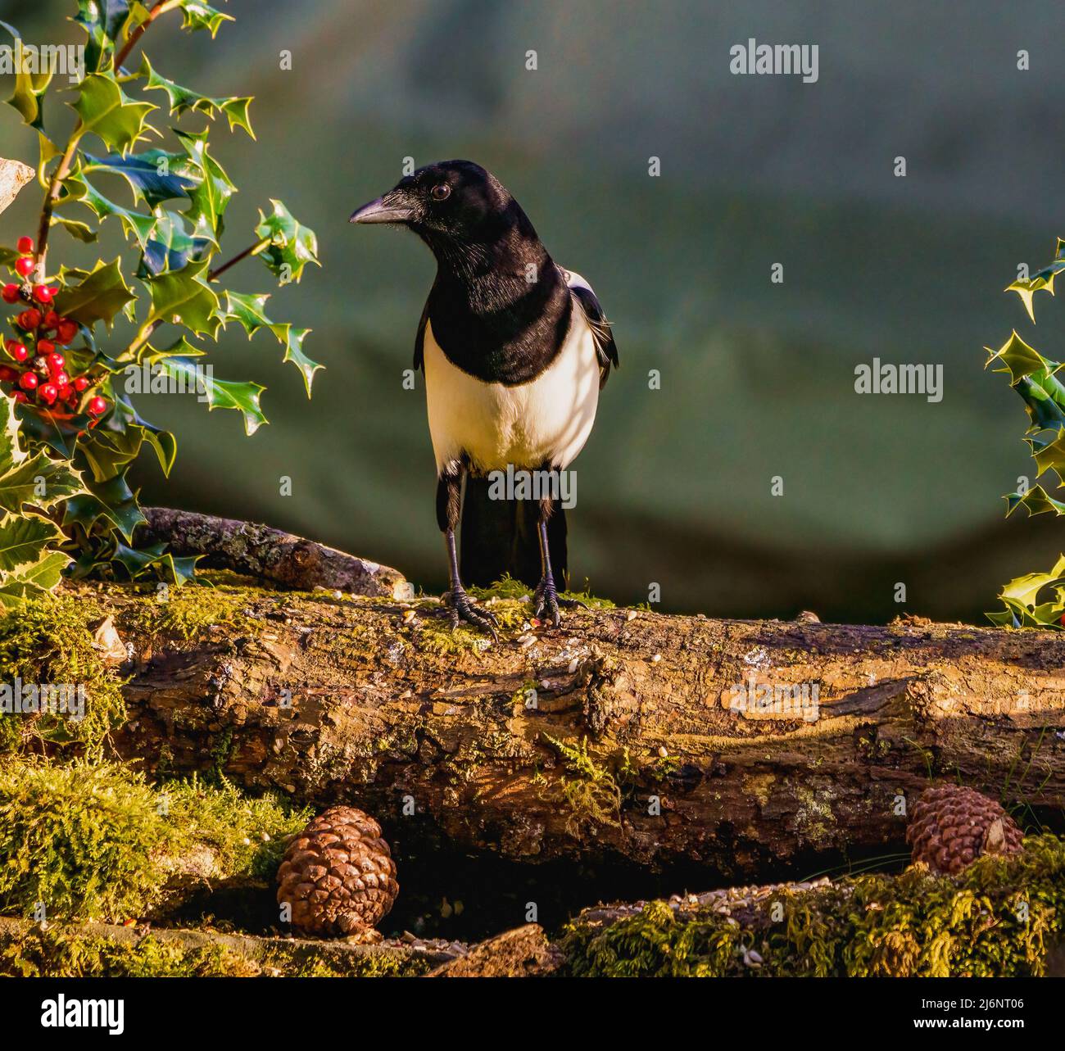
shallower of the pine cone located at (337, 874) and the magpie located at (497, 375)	the pine cone
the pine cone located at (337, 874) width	5.4 centimeters
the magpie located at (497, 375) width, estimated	10.2 centimeters
